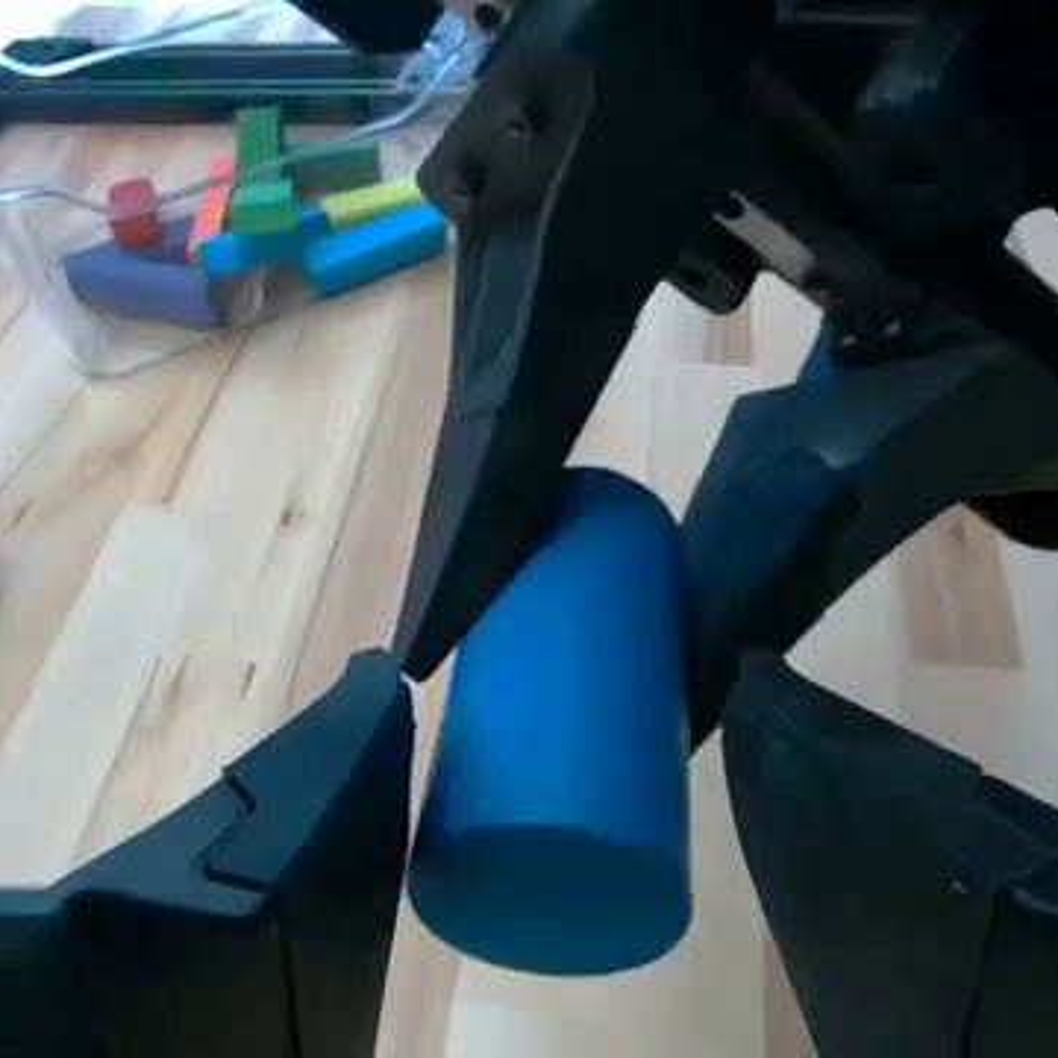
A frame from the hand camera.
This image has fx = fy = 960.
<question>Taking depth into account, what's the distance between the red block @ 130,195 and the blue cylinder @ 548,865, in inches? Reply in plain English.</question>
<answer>Straight line: 20.6 inches.</answer>
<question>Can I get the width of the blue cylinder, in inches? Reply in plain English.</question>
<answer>1.1 inches, roughly.</answer>
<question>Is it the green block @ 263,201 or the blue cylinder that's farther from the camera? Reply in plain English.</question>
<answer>It's the green block.</answer>
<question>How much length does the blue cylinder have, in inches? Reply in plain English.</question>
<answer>2.1 inches.</answer>
